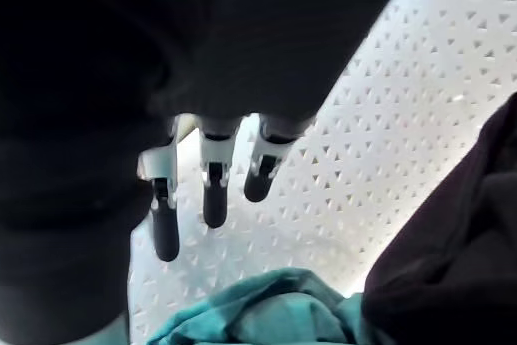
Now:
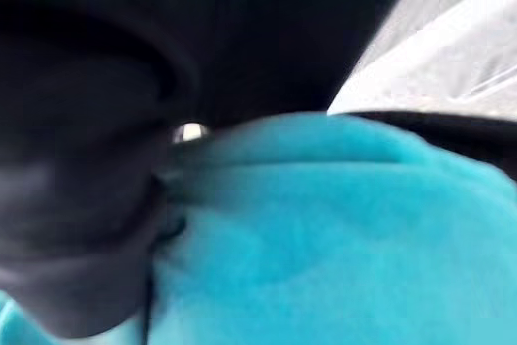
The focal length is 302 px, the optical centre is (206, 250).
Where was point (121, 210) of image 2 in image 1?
on the gripper
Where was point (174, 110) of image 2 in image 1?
on the gripper
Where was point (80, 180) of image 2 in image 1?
on the gripper
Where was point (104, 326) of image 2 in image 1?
on the gripper
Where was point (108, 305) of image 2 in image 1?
on the gripper
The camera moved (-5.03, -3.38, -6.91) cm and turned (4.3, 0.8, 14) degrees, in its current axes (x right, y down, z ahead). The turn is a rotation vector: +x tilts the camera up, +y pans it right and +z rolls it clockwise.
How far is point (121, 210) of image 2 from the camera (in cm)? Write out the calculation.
In image 1: it moves with the camera, so can't triangulate
Estimated depth ≈ 5.5 cm
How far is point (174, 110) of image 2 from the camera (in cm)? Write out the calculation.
In image 1: it moves with the camera, so can't triangulate
Estimated depth ≈ 5.9 cm
